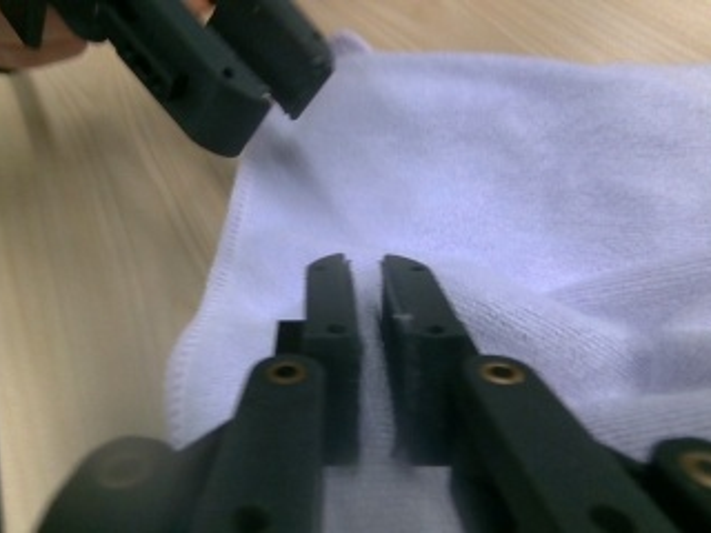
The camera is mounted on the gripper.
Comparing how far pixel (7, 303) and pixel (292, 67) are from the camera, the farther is pixel (7, 303).
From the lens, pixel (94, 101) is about twenty-five centimetres away.
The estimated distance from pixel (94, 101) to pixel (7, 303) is twelve centimetres.
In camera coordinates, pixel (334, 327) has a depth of eight centimetres.
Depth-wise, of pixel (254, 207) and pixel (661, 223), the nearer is pixel (661, 223).
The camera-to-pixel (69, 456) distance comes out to fifteen centimetres.
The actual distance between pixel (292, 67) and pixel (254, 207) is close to five centimetres.
